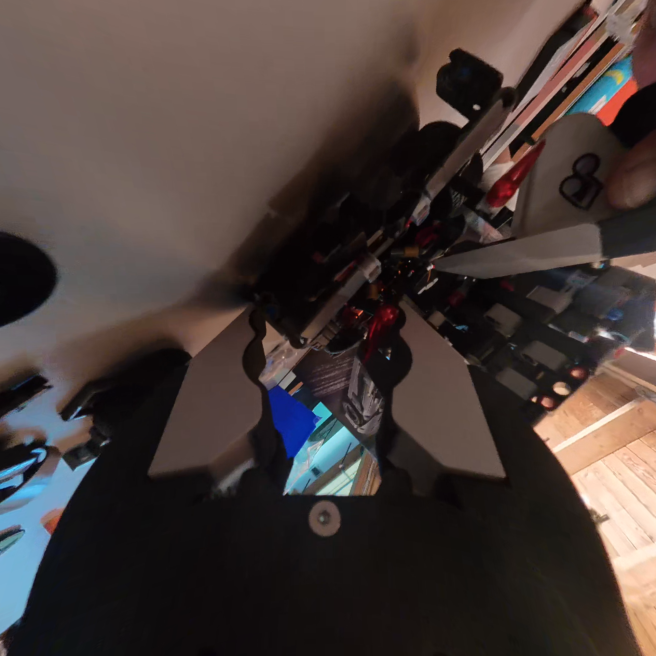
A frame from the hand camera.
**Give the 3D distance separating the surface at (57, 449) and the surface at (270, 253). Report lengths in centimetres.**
11.0 cm

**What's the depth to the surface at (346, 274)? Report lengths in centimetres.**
10.3 cm

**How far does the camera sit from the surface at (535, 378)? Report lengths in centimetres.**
11.6 cm

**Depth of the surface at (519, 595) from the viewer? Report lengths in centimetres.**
4.1 cm

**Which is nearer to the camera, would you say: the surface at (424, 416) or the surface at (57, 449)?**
the surface at (424, 416)

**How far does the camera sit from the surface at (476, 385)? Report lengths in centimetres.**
8.3 cm

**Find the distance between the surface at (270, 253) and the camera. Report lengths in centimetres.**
12.3 cm

